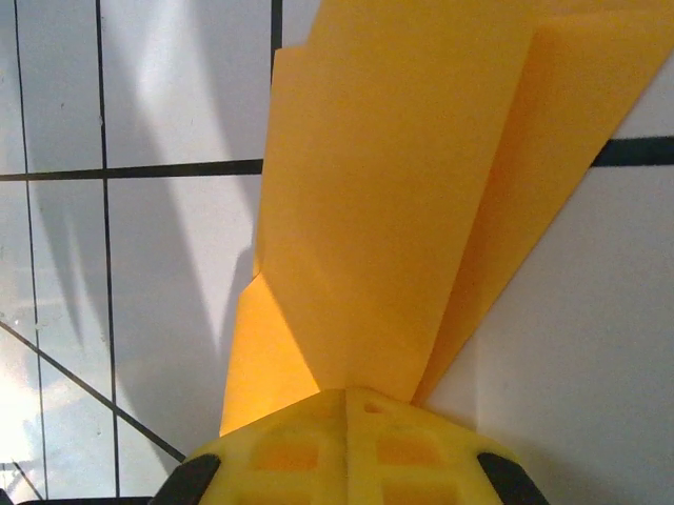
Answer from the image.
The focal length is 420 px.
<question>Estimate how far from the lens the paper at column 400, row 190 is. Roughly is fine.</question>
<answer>Around 8 cm</answer>
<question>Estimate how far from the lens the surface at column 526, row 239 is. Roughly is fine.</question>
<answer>Around 7 cm</answer>
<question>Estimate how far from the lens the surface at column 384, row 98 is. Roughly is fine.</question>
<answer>Around 8 cm</answer>
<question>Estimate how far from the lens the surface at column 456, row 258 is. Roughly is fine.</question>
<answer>Around 7 cm</answer>
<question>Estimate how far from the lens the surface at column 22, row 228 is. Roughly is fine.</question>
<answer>Around 24 cm</answer>
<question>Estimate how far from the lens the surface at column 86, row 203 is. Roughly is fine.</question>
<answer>Around 18 cm</answer>
